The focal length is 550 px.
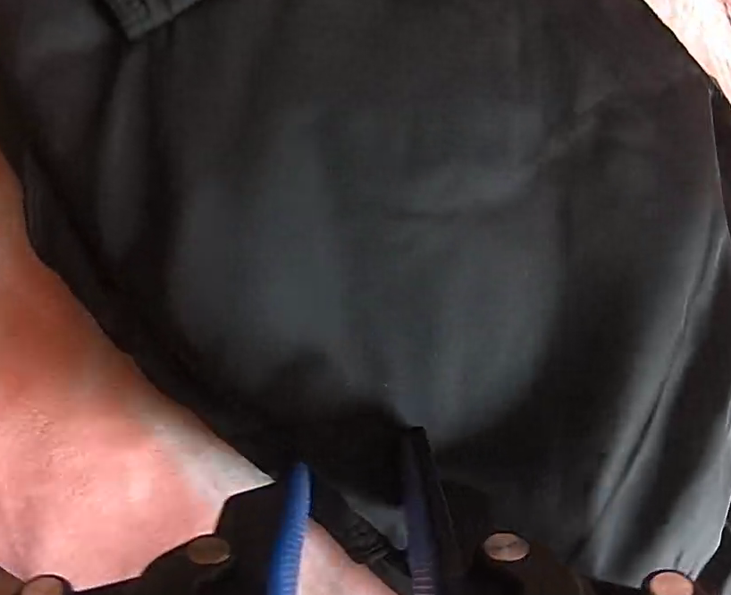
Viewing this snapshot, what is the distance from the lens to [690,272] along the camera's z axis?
0.149 meters

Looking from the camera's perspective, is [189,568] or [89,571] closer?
[189,568]

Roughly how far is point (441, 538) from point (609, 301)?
86mm

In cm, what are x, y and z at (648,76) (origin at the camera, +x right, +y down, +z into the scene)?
(9.5, -7.4, 15.5)

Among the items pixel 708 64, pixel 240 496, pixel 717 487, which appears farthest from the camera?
pixel 708 64

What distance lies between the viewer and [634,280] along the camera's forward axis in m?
0.139

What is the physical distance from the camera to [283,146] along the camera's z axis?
4.39 inches

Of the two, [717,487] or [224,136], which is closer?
[224,136]

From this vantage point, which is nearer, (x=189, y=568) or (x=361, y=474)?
(x=189, y=568)

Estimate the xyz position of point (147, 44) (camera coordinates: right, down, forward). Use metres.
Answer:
(-0.048, -0.056, 0.105)

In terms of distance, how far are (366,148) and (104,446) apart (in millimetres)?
90

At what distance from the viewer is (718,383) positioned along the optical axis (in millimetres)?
146

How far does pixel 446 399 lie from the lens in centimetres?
12.4

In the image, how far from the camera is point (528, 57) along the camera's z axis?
5.31 inches

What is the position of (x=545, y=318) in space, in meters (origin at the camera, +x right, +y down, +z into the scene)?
(0.046, 0.005, 0.133)

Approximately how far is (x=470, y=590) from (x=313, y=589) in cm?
6.6

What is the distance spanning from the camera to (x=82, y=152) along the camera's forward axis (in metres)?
0.101

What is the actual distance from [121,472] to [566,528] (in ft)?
0.367

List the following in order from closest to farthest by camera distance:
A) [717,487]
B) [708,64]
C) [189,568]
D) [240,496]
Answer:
1. [189,568]
2. [240,496]
3. [717,487]
4. [708,64]

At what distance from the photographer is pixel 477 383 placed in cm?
12.7

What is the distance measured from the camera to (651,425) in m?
0.138

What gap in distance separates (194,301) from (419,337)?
0.049m

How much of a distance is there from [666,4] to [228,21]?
316 millimetres
